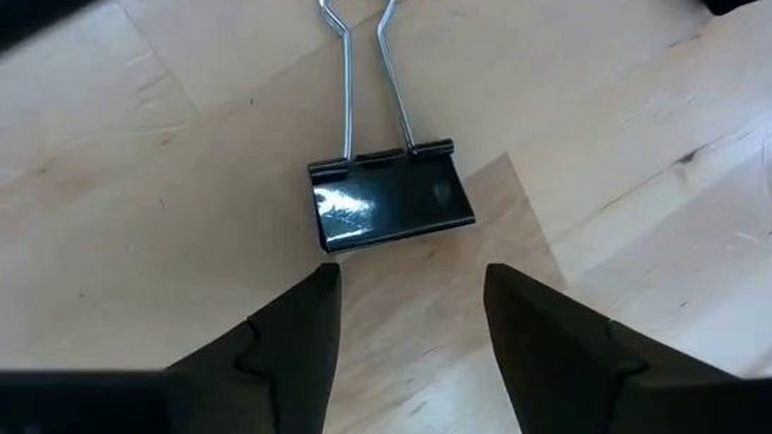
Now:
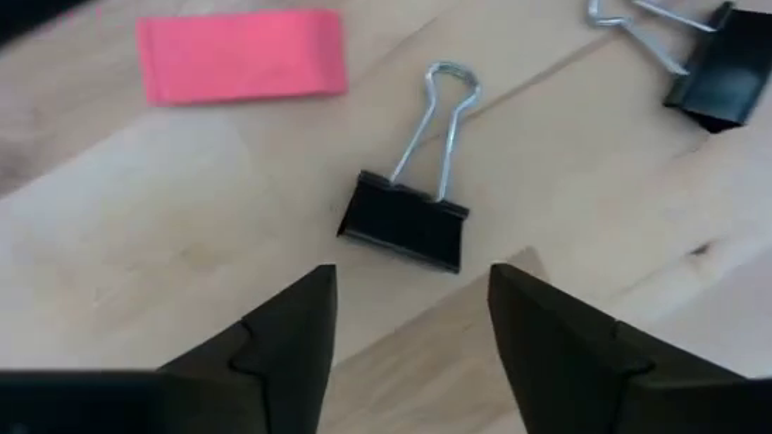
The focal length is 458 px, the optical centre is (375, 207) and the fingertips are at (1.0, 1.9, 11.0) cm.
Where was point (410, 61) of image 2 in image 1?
out of view
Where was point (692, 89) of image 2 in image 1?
out of view
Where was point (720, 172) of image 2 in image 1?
[717, 66]
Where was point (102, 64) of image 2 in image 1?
out of view
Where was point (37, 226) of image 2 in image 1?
out of view
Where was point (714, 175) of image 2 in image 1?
[711, 69]
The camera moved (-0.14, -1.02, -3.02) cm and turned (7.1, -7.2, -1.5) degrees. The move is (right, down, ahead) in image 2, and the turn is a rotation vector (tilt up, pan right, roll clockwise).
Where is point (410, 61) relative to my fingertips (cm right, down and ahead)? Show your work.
Match in image 1: out of view, so can't triangulate
Depth by eye ≈ 12.5 cm
Right of the camera = (x − centre x) × depth ÷ focal length = (410 − 375) × 12.5 ÷ 458 = 1.0 cm
Down from the camera = (y − centre y) × depth ÷ focal length = (61 − 207) × 12.5 ÷ 458 = -4.0 cm
From the fingertips = (right, down, depth) − fingertips = (1.0, -4.0, 12.5) − (1.0, 1.9, 11.0) = (0.0, -5.9, 1.5) cm
Between the fingers? no
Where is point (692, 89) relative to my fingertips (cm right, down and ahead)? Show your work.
Match in image 1: out of view, so can't triangulate
Depth by eye ≈ 13.2 cm
Right of the camera ≈ 9.3 cm
Down from the camera ≈ -3.4 cm
From the fingertips = (right, down, depth) − fingertips = (9.3, -3.4, 13.2) − (1.0, 1.9, 11.0) = (8.3, -5.3, 2.2) cm
Between the fingers? no
